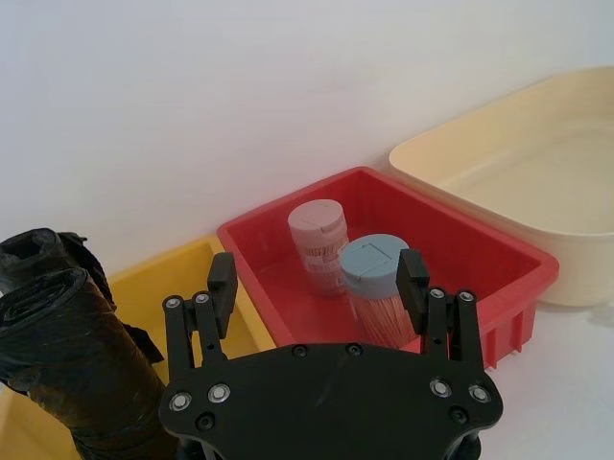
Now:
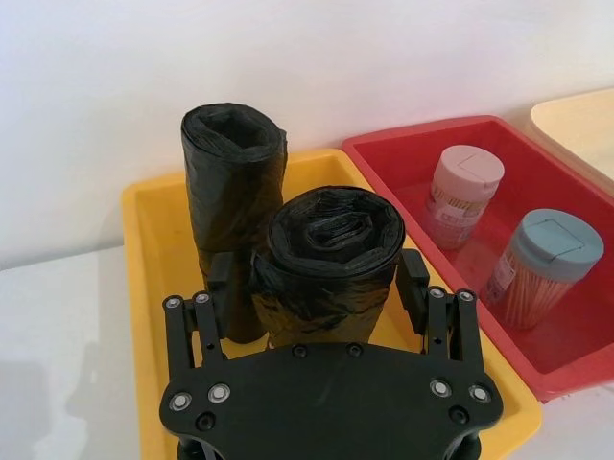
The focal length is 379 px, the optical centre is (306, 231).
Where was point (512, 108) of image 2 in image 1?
[379, 155]
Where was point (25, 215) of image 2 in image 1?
out of view
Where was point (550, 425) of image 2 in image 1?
hidden
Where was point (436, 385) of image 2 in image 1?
on the gripper
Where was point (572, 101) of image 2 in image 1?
[434, 133]
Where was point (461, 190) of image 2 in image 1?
[309, 240]
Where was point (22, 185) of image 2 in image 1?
out of view
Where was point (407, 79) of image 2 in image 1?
[255, 162]
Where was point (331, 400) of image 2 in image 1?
on the gripper
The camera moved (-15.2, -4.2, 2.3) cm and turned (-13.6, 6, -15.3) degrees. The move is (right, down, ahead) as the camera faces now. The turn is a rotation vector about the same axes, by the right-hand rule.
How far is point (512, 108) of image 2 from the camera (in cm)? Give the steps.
Same point in image 1: (379, 155)
Lens distortion: small
With the camera's turn undone = (379, 155) rotated by (13.6, -6, 15.3) degrees = (373, 77)
Shift in x = 373 - 512 = -139 px
Pixels from centre = 373 - 306 = 67 px
Depth = (focal length * move right - pixels from centre * move ahead) / shift = (379 * (-15.2) - 67 * 2.3) / (-139) = (-5760.8 - 154.1) / (-139) = -5914.9 / (-139) = 42.6 cm
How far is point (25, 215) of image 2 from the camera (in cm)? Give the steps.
Same point in image 1: out of view, so can't triangulate
Depth by eye ~ 30.2 cm
